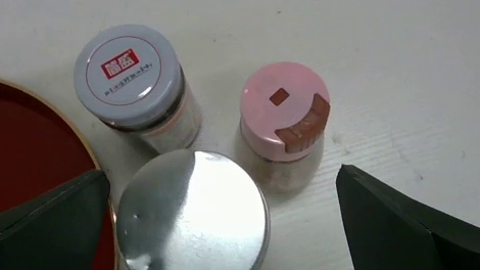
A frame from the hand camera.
Prompt: Determine whether the pink-lidded jar at 286,100 is wider than 0.063 m.
Response: Nope

Prompt: Between the grey-lidded jar at 129,78 and the pink-lidded jar at 286,100, how far is it?
Response: Approximately 0.091 m

